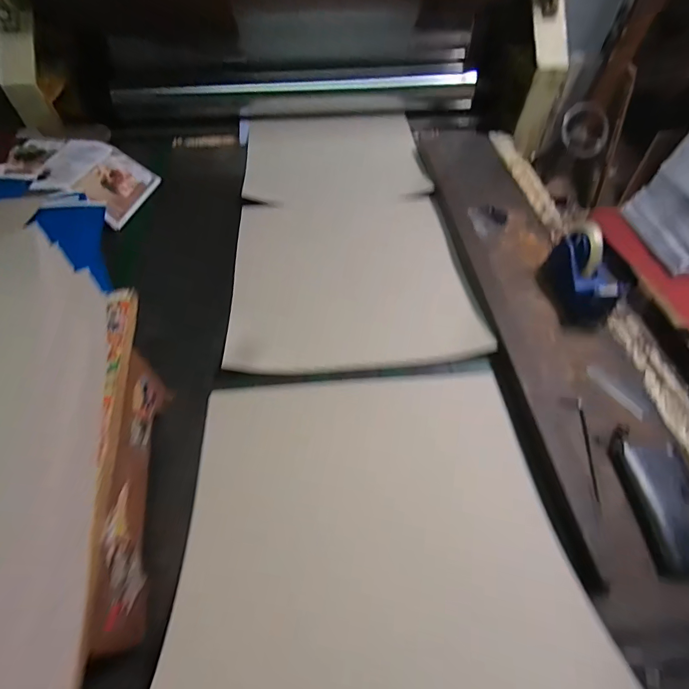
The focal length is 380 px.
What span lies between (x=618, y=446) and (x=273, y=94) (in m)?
1.183

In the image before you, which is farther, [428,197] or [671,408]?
[428,197]

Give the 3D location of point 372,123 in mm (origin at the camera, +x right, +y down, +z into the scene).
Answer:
(82, -655, 1141)

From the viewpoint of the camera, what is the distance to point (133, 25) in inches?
38.74

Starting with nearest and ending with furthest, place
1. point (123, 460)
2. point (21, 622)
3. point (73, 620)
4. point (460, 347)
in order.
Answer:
1. point (21, 622)
2. point (73, 620)
3. point (123, 460)
4. point (460, 347)

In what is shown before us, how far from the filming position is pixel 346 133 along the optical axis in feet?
3.586

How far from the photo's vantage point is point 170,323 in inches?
26.38

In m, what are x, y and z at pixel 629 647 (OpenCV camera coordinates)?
(0.300, 0.319, 0.405)

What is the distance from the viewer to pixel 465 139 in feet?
3.506

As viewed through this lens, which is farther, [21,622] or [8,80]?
[8,80]

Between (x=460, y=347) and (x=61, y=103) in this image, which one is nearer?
(x=460, y=347)

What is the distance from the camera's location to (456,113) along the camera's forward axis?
1.150m

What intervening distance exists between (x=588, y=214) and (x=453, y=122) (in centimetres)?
148.8

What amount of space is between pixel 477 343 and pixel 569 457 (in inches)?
8.25

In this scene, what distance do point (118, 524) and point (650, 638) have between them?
1.923 feet

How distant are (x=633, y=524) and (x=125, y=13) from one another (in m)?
1.470

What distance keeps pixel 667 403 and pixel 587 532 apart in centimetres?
28.1

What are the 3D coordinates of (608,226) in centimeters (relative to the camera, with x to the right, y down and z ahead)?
(140.7, -62.9, 204.8)

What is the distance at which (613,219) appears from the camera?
2.032 m

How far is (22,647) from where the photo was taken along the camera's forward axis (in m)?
0.272

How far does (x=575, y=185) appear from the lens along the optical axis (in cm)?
217.4

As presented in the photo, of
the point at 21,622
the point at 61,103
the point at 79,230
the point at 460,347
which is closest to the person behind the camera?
the point at 21,622

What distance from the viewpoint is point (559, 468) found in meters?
0.501
